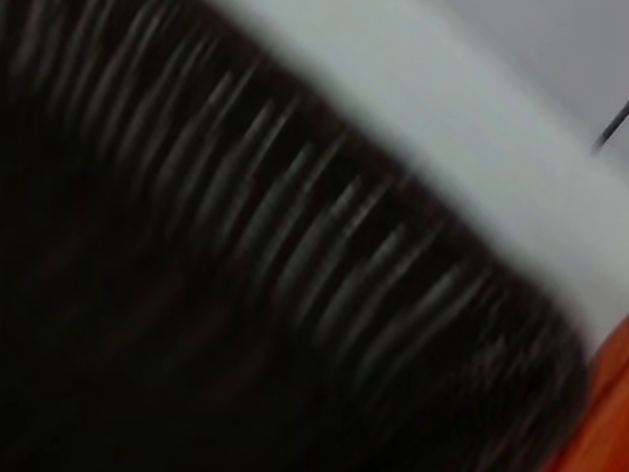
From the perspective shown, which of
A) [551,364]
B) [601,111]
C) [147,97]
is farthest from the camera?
[601,111]

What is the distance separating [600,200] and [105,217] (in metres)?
0.24

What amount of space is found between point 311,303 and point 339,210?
0.131 feet

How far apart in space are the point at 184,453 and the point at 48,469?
0.05m

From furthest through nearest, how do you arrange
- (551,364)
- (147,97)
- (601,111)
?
(601,111)
(147,97)
(551,364)

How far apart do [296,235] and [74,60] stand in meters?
0.12

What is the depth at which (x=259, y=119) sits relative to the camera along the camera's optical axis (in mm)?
388

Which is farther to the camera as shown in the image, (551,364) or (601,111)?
(601,111)

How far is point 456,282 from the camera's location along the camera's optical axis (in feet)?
1.20

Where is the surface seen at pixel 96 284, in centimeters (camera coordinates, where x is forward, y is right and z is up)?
(39.9, -8.3, -1.8)

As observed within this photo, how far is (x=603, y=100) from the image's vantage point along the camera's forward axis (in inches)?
21.02

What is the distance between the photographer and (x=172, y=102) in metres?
0.40

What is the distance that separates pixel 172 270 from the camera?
41.2 centimetres

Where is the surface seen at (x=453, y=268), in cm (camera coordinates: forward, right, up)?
(36.4, 4.7, -1.1)

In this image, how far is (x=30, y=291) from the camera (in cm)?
38.9

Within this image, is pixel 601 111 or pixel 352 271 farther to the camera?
pixel 601 111

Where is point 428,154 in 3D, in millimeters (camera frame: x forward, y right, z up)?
(501, 53, 38)

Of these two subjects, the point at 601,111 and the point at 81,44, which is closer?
the point at 81,44

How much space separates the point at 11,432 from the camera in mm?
357

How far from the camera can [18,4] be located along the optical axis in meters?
0.41

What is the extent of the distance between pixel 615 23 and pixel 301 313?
22.1cm

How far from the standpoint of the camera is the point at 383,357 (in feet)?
1.27
